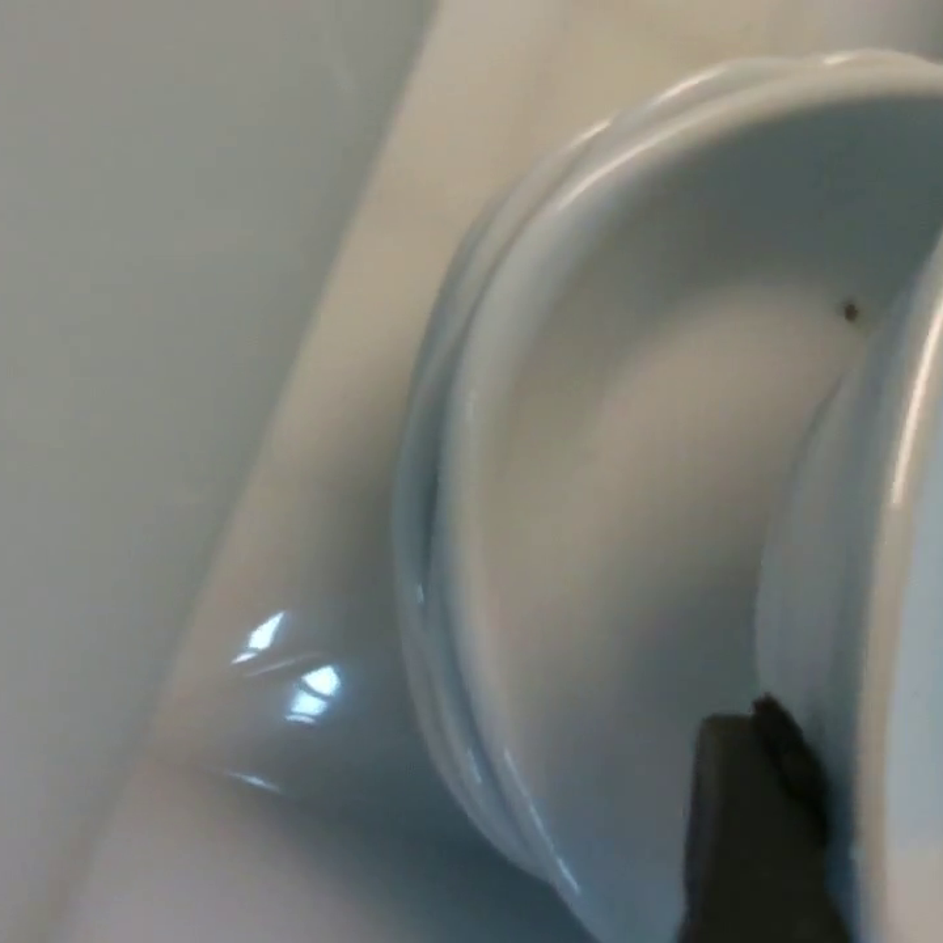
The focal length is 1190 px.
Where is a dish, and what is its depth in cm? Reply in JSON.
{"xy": [713, 259], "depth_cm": 18.0}
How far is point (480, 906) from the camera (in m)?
0.219
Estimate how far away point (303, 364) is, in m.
0.209
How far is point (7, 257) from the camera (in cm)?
19.3
